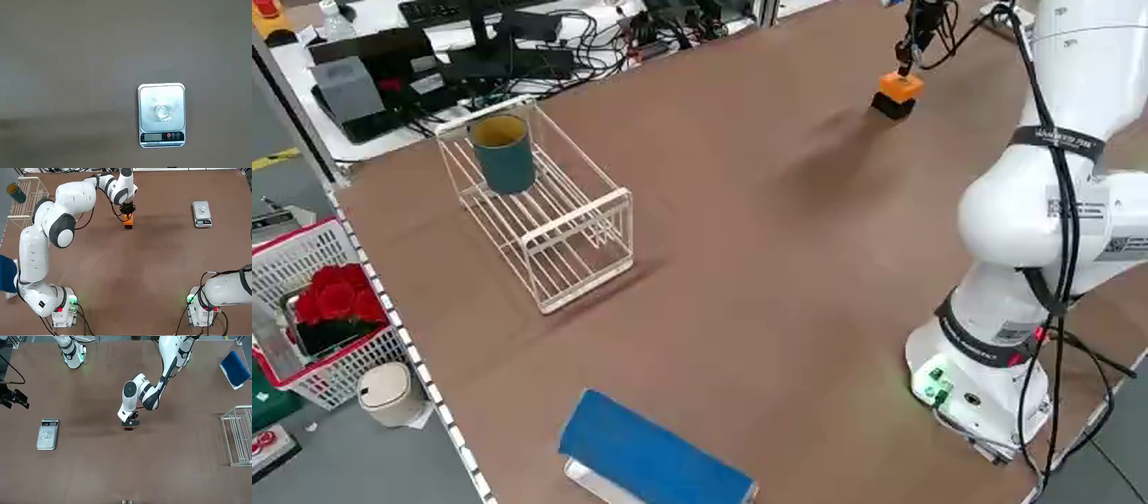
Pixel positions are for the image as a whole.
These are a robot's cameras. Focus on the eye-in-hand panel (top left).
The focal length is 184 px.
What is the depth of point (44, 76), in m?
0.596
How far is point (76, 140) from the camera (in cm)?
60.9
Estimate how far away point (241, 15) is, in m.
0.578
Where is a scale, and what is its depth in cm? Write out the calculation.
Position in the image: (149, 124)
Edges: (160, 84), (163, 146)
Apparent size = √((163 - 160)² + (146 - 84)²) = 62 px
Physical size ≈ 20.4 cm
Depth = focal length × physical size / apparent size = 184 × 20.4 / 62 = 60.5 cm
